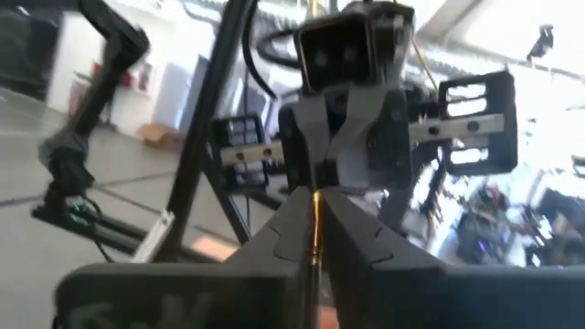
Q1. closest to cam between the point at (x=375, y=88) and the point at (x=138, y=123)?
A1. the point at (x=375, y=88)

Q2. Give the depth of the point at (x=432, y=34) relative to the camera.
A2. 3.94 meters

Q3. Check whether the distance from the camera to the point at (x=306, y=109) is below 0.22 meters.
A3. yes

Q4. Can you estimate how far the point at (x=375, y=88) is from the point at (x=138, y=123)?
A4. 5.41 meters

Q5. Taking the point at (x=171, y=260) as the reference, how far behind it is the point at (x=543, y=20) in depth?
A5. 2.80 meters

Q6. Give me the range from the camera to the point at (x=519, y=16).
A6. 3.39 meters

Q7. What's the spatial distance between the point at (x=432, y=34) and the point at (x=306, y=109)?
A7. 4.57 meters

